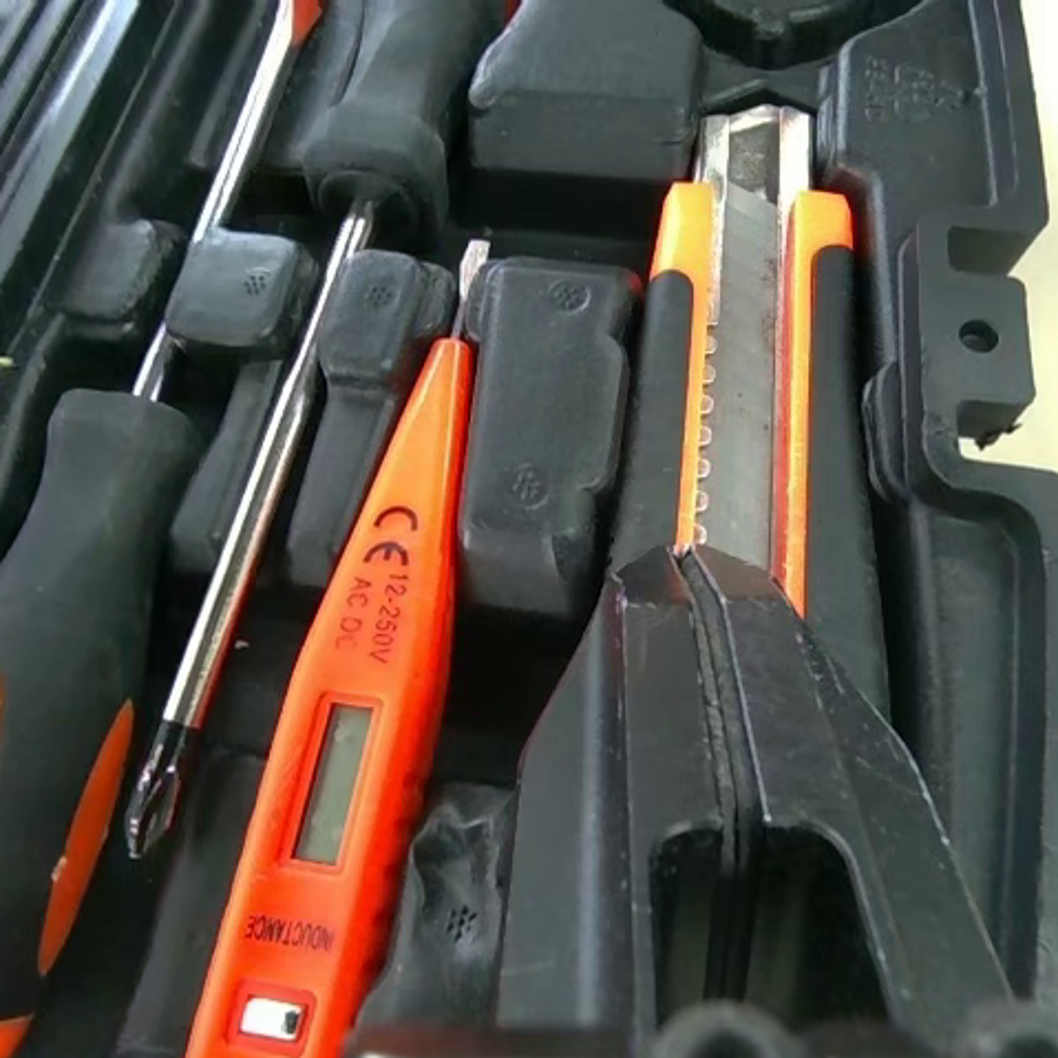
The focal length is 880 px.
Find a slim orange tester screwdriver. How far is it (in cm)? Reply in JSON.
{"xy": [356, 727], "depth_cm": 9.5}
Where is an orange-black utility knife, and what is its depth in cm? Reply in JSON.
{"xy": [754, 376], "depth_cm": 11.3}
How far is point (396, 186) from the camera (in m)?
0.12
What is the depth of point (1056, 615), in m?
0.09
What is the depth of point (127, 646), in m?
0.10
